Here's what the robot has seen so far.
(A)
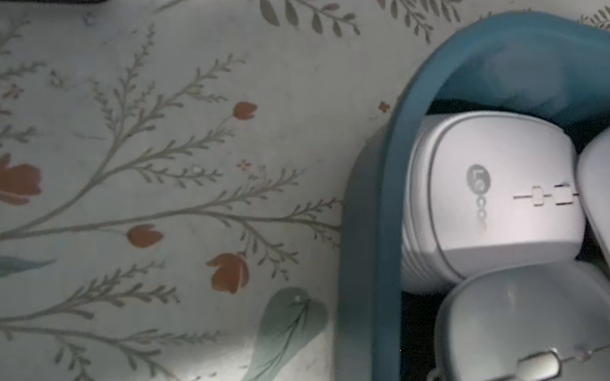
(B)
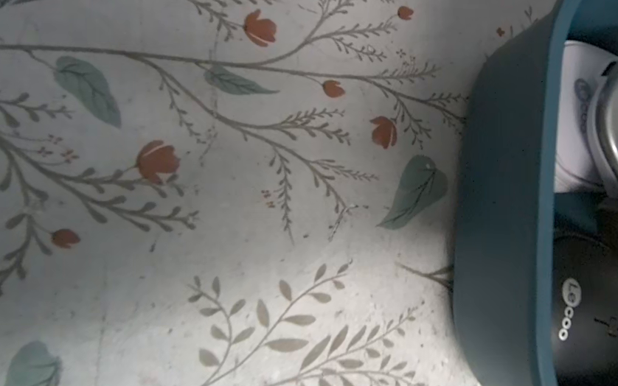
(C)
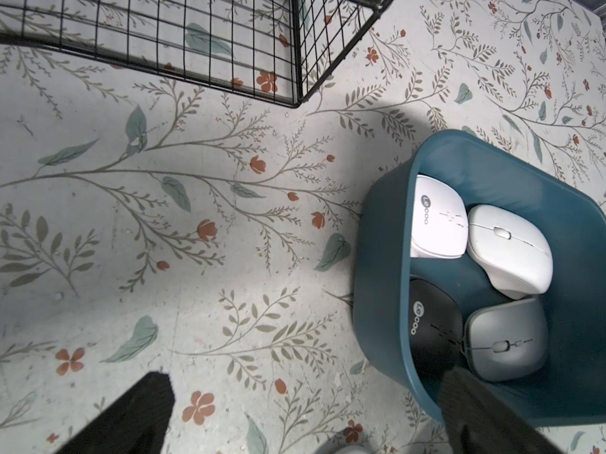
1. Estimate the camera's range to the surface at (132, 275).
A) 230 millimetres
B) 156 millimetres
B) 156 millimetres
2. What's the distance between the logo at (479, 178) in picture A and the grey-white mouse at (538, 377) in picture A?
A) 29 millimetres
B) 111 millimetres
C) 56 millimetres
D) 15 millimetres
C) 56 millimetres
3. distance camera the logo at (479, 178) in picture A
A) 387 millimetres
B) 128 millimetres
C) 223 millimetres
B) 128 millimetres
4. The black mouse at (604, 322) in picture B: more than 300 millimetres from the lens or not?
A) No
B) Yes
A) No
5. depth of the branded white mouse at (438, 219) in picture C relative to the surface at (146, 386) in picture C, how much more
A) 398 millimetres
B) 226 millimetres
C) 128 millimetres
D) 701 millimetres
C) 128 millimetres
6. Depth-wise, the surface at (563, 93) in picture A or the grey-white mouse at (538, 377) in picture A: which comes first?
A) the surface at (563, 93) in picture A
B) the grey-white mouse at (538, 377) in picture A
B) the grey-white mouse at (538, 377) in picture A
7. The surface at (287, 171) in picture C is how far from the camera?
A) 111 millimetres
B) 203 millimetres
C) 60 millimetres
B) 203 millimetres
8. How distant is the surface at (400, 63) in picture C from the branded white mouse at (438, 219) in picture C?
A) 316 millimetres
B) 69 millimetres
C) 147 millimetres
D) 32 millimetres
C) 147 millimetres
